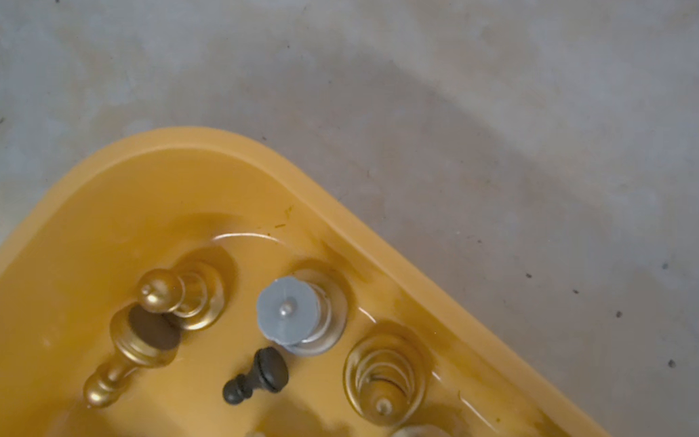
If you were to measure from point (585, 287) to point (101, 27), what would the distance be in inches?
8.90

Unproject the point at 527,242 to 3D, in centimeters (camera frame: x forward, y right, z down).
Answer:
(17.3, 6.7, 0.9)

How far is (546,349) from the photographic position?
0.547ft

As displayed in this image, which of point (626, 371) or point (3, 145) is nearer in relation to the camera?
point (626, 371)

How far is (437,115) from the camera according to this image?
0.601ft

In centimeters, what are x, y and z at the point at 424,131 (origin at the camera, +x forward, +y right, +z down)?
(18.3, 3.0, -3.2)

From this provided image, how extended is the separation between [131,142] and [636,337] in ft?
0.580

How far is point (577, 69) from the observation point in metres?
0.181

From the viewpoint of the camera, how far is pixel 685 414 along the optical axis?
0.524 feet

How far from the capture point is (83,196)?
12.2 centimetres

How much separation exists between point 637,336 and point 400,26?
5.62 inches

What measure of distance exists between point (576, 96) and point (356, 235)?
120 millimetres

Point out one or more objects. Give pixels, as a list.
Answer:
- storage box (151, 140)

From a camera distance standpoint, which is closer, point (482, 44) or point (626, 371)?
point (626, 371)

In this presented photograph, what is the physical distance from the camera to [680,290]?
0.166 meters

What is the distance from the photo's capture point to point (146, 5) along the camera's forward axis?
0.204 metres

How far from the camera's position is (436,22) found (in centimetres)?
18.9

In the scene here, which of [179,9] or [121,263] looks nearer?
[121,263]
